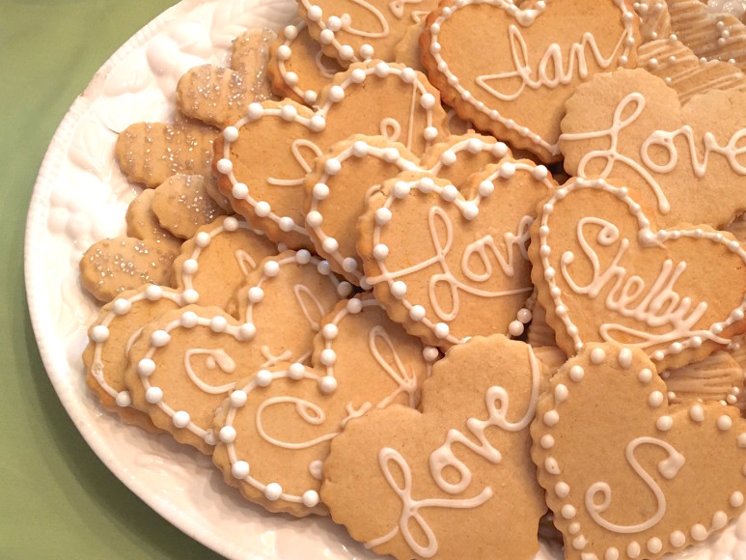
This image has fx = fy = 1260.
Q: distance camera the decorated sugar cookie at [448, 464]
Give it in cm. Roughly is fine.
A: about 43 cm
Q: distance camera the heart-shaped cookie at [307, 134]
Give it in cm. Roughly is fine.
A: about 45 cm
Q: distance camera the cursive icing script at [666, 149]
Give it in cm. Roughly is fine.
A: about 46 cm
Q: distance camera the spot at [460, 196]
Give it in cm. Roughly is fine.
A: about 44 cm
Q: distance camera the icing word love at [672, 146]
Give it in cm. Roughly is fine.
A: about 46 cm
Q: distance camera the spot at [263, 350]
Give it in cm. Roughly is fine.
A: about 44 cm
